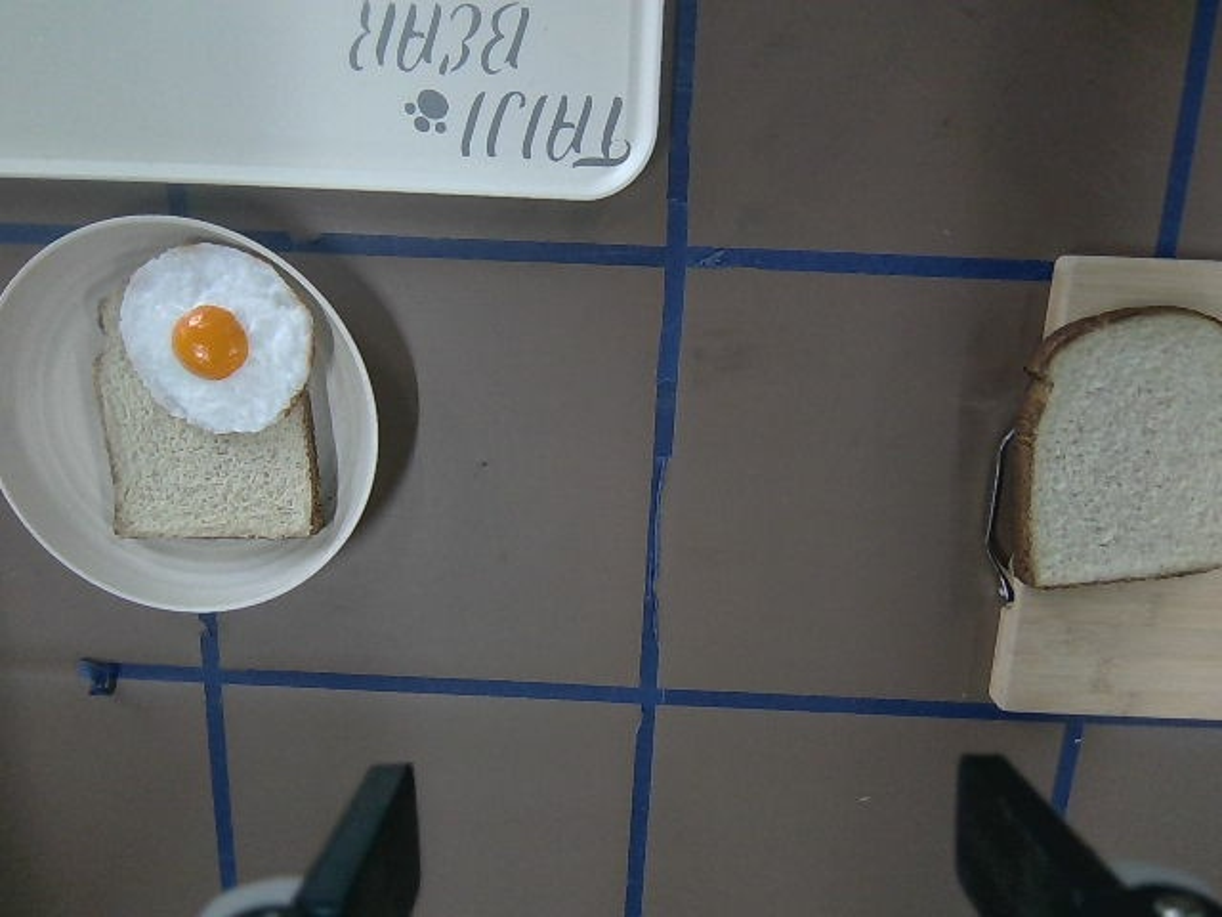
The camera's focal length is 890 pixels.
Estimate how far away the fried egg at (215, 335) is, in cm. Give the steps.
Actual span ~ 9.3 cm
Edges: (144, 264), (287, 407)
Span in the image = sqrt((287 - 144)**2 + (407 - 264)**2) = 202 px
Distance from the camera = focal length * actual span / span in the image = 890 * 9.3 / 202 = 41.0 cm
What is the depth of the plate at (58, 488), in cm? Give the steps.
Actual span ~ 19.7 cm
Edges: (189, 218), (189, 610)
Span in the image = 610 - 218 = 392 px
Distance from the camera = focal length * actual span / span in the image = 890 * 19.7 / 392 = 44.7 cm
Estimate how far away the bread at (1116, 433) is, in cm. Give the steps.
Actual span ~ 13.2 cm
Edges: (1116, 312), (1116, 579)
Span in the image = 579 - 312 = 267 px
Distance from the camera = focal length * actual span / span in the image = 890 * 13.2 / 267 = 44.0 cm
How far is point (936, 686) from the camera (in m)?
0.488
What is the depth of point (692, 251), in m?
0.434
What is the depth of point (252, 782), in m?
0.513
